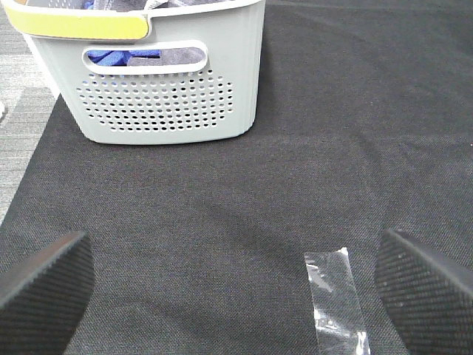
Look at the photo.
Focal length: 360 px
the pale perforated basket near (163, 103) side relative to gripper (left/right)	left
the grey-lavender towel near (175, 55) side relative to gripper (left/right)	left
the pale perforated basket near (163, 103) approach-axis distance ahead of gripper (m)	0.306
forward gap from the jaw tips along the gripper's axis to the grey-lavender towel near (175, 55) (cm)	27.8
